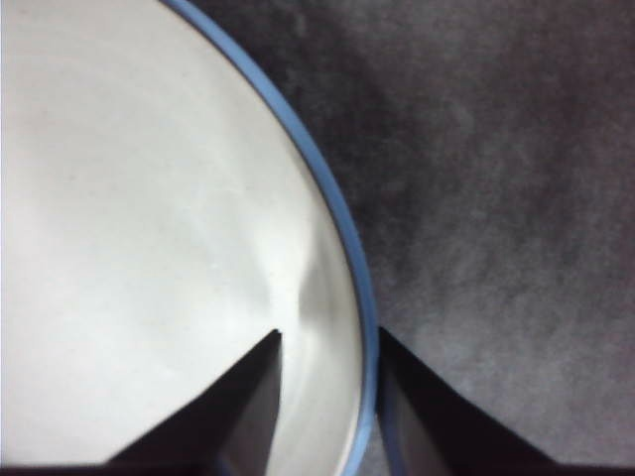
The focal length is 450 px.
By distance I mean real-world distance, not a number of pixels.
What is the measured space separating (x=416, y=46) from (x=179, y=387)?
0.129 metres

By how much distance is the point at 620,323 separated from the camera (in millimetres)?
117

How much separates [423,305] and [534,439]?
0.053m

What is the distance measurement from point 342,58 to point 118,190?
0.076 meters

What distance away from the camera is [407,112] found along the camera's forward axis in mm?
116

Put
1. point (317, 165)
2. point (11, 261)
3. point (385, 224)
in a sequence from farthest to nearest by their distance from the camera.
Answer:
point (11, 261)
point (385, 224)
point (317, 165)

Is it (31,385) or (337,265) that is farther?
(31,385)

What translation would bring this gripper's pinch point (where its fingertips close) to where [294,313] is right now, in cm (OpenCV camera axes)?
(-1.0, -0.7, 0.7)

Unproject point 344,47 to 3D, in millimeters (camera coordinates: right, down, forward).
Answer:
(5, -49, 115)

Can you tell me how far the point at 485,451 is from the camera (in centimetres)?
6.9

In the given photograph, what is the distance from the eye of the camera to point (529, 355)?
0.127m

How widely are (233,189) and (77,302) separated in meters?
0.083

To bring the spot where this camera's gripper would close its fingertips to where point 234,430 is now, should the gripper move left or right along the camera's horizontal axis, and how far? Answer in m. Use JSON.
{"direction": "left", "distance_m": 0.017}

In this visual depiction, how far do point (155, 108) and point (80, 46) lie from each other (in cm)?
2.6

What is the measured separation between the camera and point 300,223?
11.7 centimetres

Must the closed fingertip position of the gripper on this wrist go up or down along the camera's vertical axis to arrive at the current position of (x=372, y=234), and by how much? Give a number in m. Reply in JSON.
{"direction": "up", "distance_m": 0.030}

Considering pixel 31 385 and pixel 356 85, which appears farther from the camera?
pixel 31 385

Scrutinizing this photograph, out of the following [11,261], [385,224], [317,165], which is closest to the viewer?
[317,165]

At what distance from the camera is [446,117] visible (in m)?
0.114

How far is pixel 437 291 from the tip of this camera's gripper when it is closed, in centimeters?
3.4

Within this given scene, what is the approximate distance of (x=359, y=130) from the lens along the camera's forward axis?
0.395 ft

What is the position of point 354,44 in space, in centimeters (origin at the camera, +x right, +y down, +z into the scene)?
(0.7, -4.9, 11.4)

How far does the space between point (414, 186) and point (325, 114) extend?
0.031m

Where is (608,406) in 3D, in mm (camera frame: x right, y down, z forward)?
(79, 47, 125)

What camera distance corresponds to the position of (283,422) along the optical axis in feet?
0.482

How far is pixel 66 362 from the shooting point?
16.8 cm
